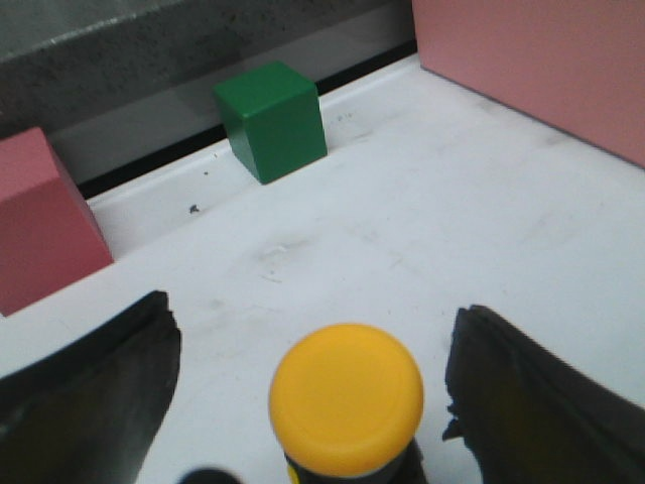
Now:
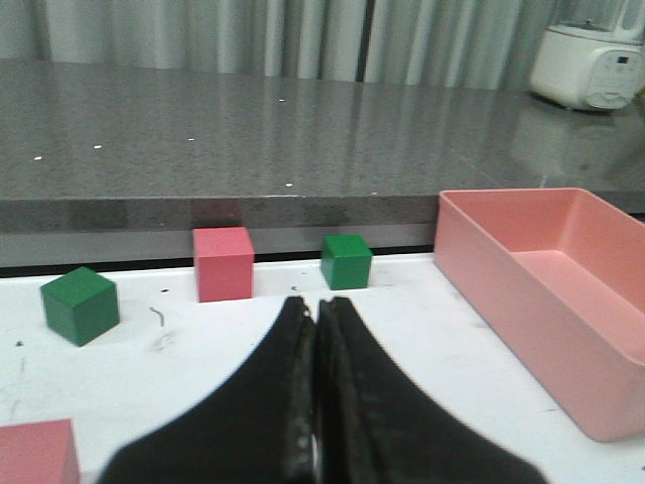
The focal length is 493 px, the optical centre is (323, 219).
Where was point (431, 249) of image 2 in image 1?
[411, 49]
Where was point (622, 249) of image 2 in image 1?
out of view
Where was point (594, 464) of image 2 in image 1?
out of view
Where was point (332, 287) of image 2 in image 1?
[262, 179]
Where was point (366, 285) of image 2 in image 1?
[325, 151]
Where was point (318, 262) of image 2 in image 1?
[227, 144]
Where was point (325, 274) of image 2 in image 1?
[244, 161]
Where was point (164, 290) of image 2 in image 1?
out of view
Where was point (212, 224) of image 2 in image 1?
out of view
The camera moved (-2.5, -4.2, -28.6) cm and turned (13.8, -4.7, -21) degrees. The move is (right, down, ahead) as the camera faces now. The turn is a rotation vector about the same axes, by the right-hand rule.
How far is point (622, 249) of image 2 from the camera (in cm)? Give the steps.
In image 1: out of view, so can't triangulate
Estimated depth ≈ 65.6 cm
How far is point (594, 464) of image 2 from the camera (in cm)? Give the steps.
In image 1: out of view, so can't triangulate
Estimated depth ≈ 41.8 cm
